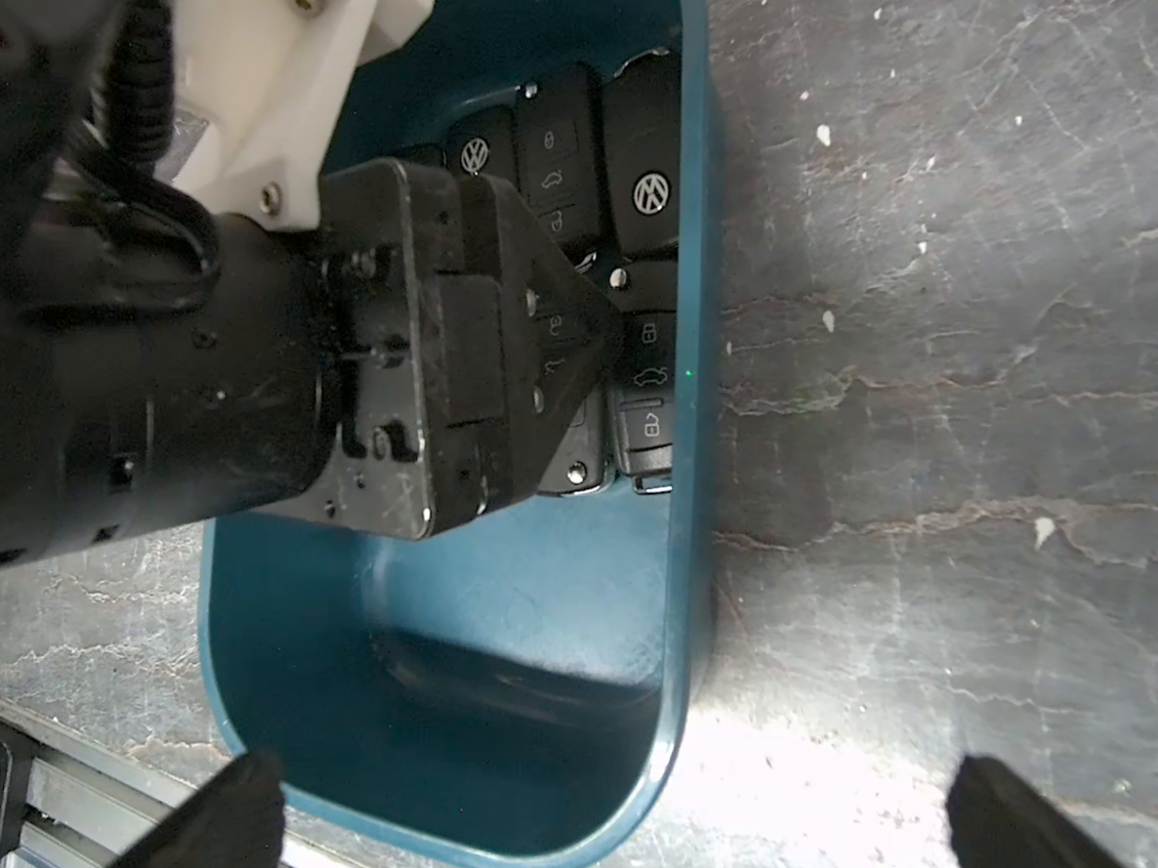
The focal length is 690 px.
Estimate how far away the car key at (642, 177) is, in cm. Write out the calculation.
Physical size ~ 6.5 cm
Endpoints: (642, 55), (642, 258)
Size in pixels = 258 - 55 = 203 px
Depth = focal length * physical size / size in pixels = 690 * 6.5 / 203 = 22.1 cm
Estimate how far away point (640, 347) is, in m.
0.214
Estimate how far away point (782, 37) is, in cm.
23.1
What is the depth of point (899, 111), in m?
0.213
